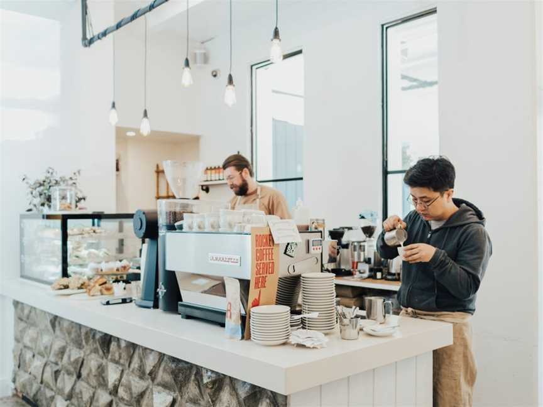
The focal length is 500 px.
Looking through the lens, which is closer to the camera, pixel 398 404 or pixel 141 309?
pixel 398 404

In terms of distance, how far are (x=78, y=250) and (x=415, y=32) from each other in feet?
11.6

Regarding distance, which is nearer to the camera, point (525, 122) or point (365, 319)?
point (365, 319)

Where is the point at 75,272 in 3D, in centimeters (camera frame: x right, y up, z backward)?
(-142, -50, -365)

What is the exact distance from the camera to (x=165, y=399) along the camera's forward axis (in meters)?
2.20

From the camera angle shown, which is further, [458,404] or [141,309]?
[141,309]

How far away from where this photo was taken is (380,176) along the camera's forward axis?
15.8 feet

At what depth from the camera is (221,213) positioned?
2184 mm

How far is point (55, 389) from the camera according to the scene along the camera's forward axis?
3.27m

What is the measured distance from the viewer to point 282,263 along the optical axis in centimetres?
204

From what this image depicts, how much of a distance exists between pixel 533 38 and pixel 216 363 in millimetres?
3188

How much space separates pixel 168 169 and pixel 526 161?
8.25ft

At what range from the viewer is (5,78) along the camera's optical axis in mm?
4352

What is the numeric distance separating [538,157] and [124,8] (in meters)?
4.64

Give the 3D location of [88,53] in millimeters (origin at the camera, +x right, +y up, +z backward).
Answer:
(-1714, 1407, -4727)

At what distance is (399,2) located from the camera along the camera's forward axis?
4684 millimetres

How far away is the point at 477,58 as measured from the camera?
12.8ft

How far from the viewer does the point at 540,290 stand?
347 cm

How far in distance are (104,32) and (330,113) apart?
7.68 ft

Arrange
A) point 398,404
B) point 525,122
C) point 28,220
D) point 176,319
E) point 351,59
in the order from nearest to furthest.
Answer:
point 398,404 < point 176,319 < point 525,122 < point 28,220 < point 351,59

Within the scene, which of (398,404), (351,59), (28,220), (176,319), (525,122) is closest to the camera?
(398,404)

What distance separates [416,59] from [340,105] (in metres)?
0.87

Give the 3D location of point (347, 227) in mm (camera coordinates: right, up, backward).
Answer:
(675, -216, -4488)
